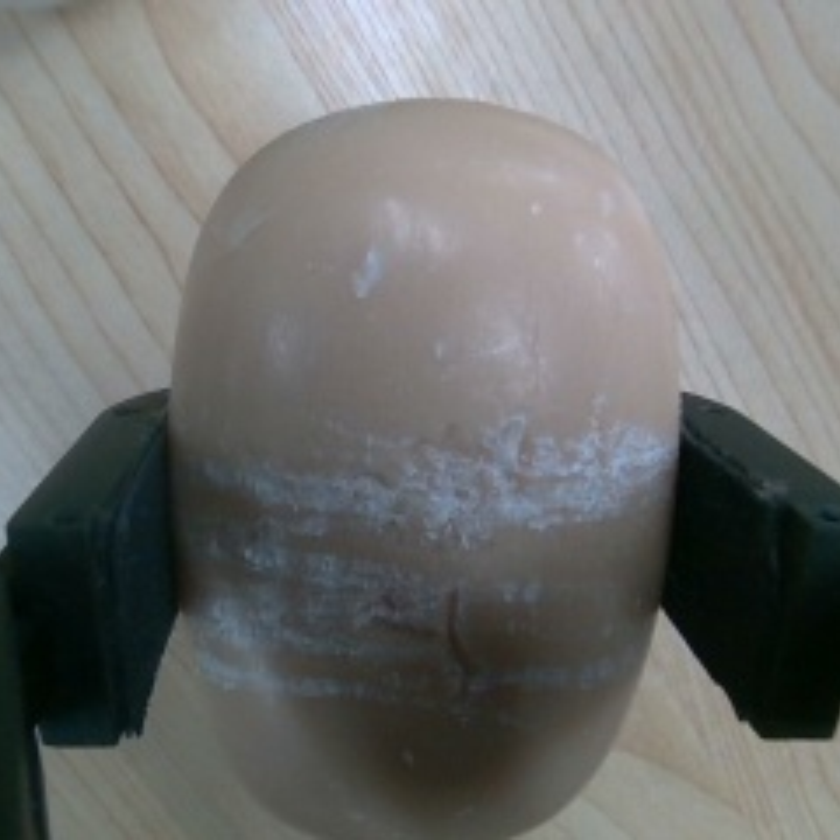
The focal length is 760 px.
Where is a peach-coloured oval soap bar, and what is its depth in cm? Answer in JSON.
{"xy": [425, 400], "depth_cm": 6.4}
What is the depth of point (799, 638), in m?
0.070
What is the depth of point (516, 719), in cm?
7.3
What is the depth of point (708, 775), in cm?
18.0
